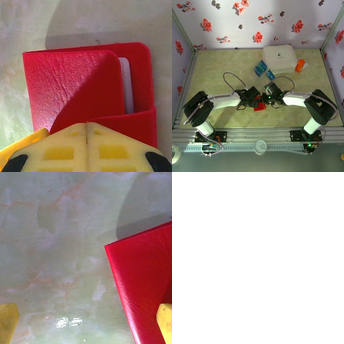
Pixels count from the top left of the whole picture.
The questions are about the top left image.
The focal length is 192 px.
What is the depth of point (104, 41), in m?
0.103
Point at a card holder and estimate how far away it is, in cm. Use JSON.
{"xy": [71, 87], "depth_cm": 10.3}
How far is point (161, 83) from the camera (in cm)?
8.8
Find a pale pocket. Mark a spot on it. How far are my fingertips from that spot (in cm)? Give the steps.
Where the fingertips would meet: at (86, 132), depth ~ 9.3 cm
Pale pocket: at (126, 87), depth ~ 9.1 cm
Forward = object depth - fingertip depth = 9.1 - 9.3 = -0.2 cm
Right of the fingertips ~ 1.9 cm
Down from the fingertips ~ -2.2 cm
Distance = sqrt(forward**2 + right**2 + down**2) = sqrt((-0.2)**2 + 1.9**2 + (-2.2)**2) = 2.9 cm
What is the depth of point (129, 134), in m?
0.089
